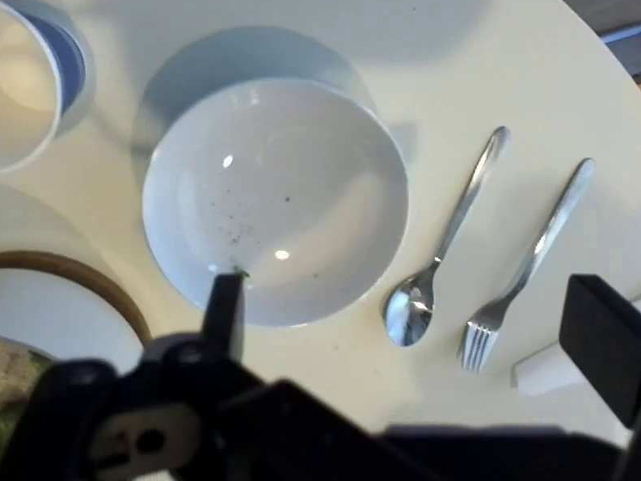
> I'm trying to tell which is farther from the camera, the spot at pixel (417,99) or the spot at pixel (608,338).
the spot at pixel (417,99)
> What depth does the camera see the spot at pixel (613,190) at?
~0.478 meters
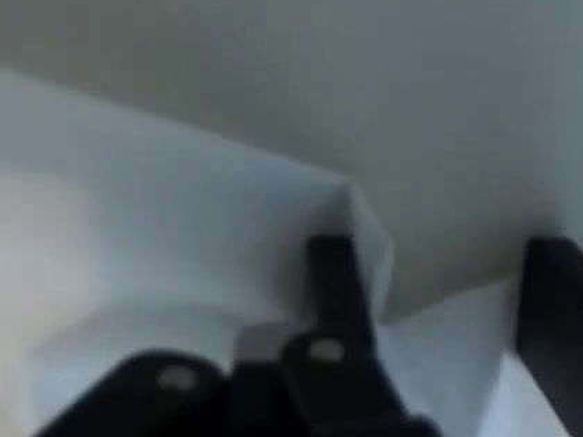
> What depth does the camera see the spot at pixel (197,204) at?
~0.166 meters
